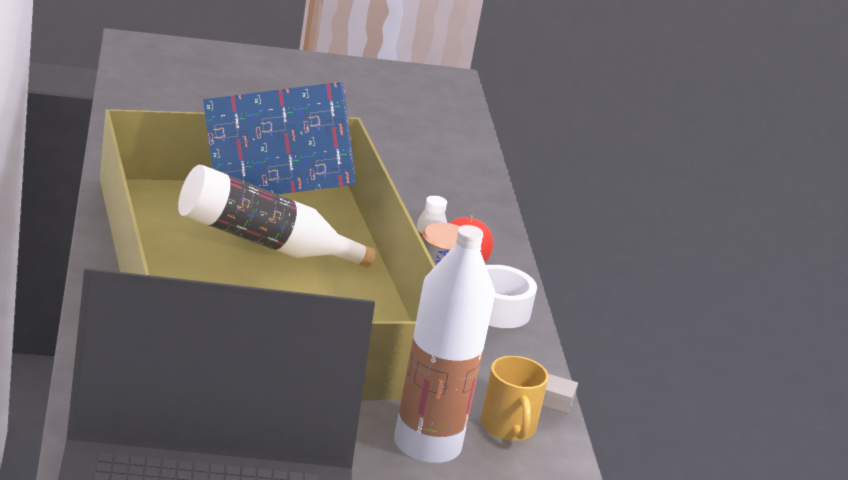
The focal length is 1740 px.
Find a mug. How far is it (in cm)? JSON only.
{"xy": [514, 398], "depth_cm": 223.6}
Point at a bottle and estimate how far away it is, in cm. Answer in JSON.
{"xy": [264, 217], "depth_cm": 246.0}
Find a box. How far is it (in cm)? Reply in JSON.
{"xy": [283, 138], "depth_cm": 256.1}
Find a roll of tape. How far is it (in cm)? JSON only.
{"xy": [511, 296], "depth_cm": 249.6}
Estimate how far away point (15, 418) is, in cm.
368.1
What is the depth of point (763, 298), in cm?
468.4
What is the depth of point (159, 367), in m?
2.09
